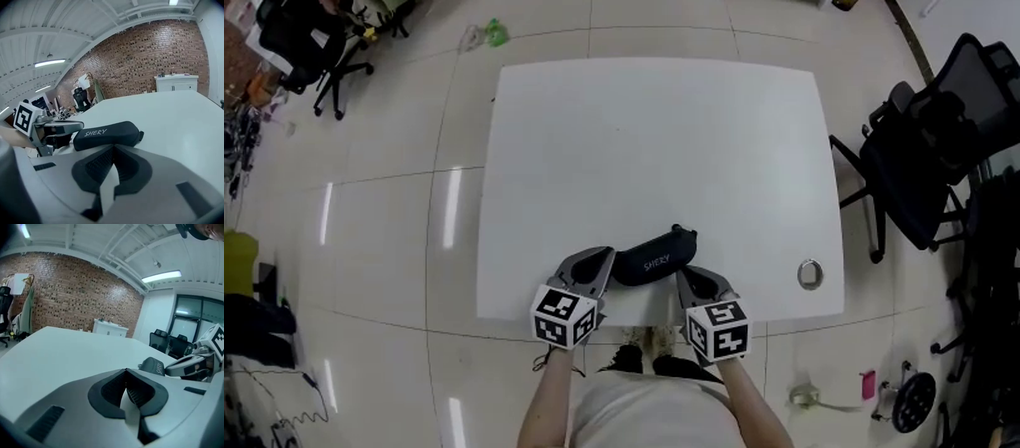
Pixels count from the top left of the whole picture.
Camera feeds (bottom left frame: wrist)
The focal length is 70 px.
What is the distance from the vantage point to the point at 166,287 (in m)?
1.53

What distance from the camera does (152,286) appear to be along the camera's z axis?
6.408 ft

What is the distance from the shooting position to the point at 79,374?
14.0 cm

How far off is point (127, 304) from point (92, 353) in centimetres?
249.9

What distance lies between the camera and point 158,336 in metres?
1.31

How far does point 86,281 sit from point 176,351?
3215 mm

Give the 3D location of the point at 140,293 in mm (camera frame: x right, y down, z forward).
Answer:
(1141, -1852, 2371)

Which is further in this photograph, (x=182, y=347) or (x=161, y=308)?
(x=161, y=308)

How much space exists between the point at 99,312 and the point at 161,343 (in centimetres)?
191.5

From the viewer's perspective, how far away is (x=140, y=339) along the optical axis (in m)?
2.50

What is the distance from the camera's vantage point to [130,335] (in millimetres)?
2840

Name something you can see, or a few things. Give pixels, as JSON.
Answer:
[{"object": "case", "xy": [154, 366]}]

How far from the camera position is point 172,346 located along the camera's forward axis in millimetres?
1428

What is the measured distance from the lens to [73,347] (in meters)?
0.24

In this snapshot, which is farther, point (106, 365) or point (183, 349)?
point (183, 349)

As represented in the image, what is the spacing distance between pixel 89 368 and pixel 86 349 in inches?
3.98

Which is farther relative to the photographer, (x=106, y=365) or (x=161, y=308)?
(x=161, y=308)

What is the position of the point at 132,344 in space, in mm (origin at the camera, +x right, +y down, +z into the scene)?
(159, 63, 489)
